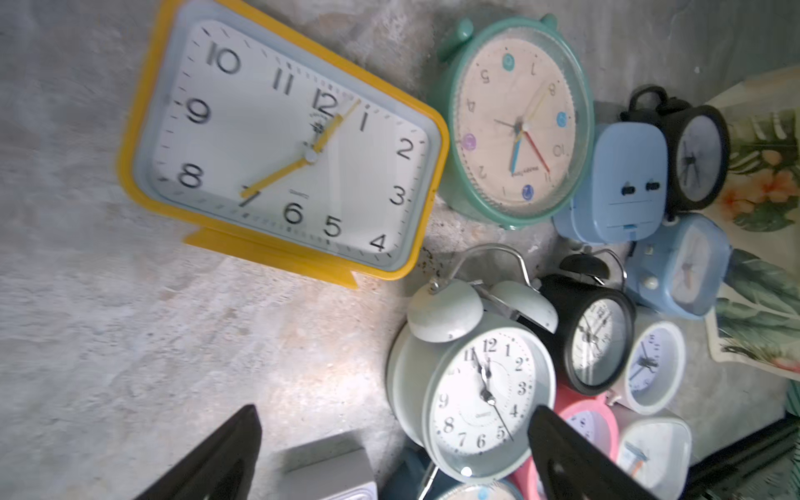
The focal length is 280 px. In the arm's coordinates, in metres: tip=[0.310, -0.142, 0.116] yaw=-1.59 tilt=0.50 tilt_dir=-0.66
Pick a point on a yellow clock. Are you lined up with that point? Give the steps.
Yellow clock: at (280, 146)
Going straight down, the gripper lands at: (347, 319)
Offset right in the image ≈ -0.039 m
Offset up in the image ≈ 0.101 m
Image right, in the arm's axes = (cos(yaw), sin(yaw)) = (cos(-1.59), sin(-1.59)) = (-0.019, -1.000)
Image up, in the arm's axes = (-sin(yaw), cos(yaw)) = (1.000, -0.019)
Move = offset right × image right + offset up × image up = -0.039 × (-0.019, -1.000) + 0.101 × (1.000, -0.019) = (0.102, 0.037) m
Target = tip + move = (0.310, -0.142) + (0.102, 0.037) = (0.412, -0.105) m
Distance to move = √(0.102² + 0.037²) = 0.109 m
Lined up (within 0.02 m)? 0.109 ≥ 0.02, so no
